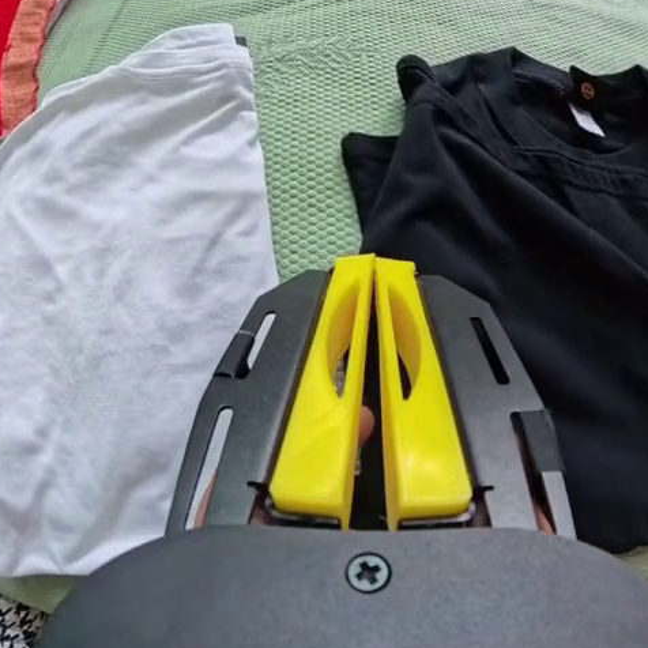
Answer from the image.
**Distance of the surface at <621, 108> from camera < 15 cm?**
No.

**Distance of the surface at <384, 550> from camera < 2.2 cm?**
No.

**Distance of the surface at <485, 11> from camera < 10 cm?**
No.

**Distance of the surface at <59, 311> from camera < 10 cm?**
No.

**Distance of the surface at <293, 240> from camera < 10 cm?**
No.

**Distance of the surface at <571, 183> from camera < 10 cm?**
No.

